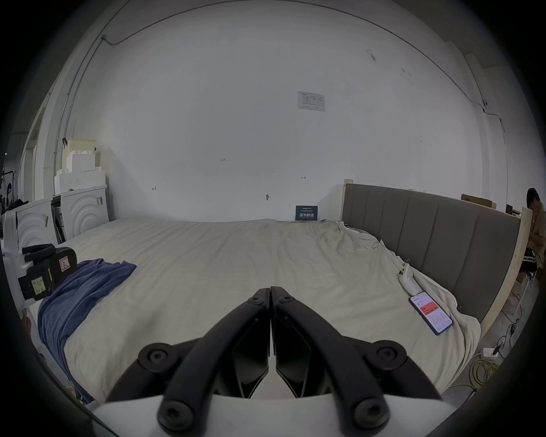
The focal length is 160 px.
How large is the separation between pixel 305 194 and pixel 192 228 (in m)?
0.848

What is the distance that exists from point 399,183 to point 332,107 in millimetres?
948

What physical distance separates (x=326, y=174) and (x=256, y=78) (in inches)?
38.45

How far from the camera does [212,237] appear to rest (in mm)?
812

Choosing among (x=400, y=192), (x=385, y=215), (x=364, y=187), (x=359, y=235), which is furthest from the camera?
(x=364, y=187)

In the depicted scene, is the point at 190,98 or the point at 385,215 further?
the point at 190,98

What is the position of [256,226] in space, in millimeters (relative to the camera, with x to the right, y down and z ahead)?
(-111, 52, 1038)

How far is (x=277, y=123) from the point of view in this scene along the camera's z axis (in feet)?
3.555

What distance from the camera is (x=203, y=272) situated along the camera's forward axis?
501 mm

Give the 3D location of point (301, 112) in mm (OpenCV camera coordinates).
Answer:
(219, -825, 1067)

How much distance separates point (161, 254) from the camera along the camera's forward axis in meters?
0.577

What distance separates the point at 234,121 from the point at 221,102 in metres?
0.205

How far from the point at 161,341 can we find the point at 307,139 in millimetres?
1346

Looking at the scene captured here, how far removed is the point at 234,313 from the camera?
2.86 inches

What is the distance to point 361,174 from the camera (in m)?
1.204

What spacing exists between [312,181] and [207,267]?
974 mm

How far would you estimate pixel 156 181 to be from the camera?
44.30 inches

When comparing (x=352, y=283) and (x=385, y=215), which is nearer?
(x=352, y=283)

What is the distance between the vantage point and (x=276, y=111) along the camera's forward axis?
3.469 feet

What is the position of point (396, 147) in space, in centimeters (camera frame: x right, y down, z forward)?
(118.3, -68.6, 115.3)

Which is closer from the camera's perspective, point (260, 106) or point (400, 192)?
point (400, 192)

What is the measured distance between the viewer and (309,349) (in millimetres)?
55

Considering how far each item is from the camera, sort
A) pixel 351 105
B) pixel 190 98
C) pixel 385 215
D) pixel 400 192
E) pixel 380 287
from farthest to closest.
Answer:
pixel 351 105
pixel 190 98
pixel 385 215
pixel 400 192
pixel 380 287
